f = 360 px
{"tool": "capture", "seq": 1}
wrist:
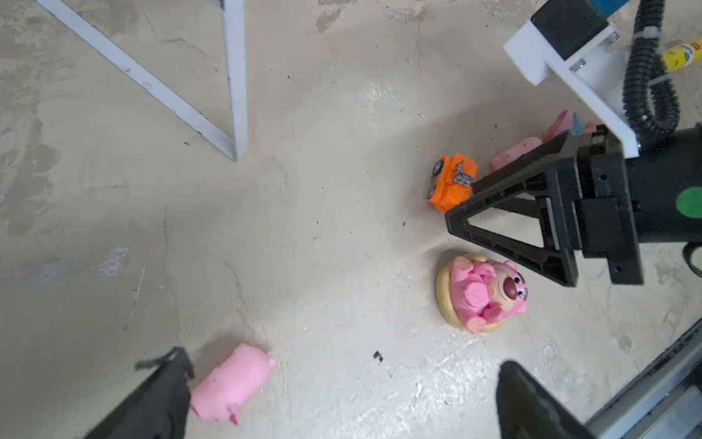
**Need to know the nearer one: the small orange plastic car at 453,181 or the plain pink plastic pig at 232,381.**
the plain pink plastic pig

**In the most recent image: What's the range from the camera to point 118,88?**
about 25.8 centimetres

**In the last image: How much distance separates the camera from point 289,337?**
about 25.6 centimetres

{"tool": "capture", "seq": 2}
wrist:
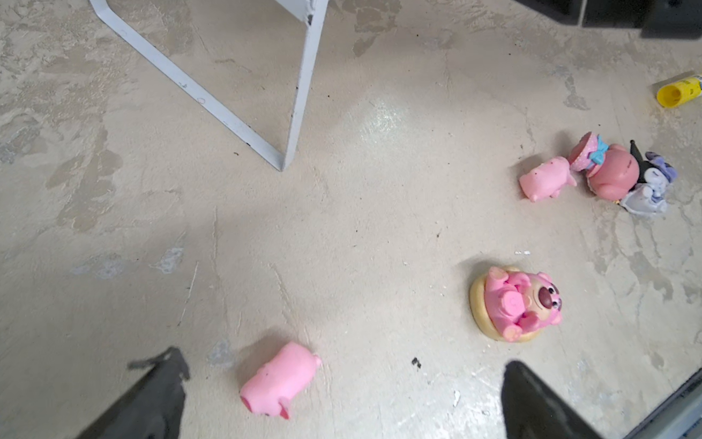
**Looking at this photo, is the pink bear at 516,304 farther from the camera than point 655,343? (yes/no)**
no

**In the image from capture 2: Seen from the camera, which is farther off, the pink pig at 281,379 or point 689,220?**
point 689,220

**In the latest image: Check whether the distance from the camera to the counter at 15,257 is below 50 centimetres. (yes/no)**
yes

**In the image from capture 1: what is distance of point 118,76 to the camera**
about 26.0 centimetres

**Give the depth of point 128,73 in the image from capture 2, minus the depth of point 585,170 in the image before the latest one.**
9.0 centimetres

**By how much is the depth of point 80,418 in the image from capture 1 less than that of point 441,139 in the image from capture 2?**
11.6 centimetres

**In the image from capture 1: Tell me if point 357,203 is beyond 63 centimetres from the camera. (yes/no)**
no

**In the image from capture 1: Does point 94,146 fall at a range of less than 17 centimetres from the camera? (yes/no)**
no

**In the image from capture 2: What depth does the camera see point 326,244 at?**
about 28.3 centimetres

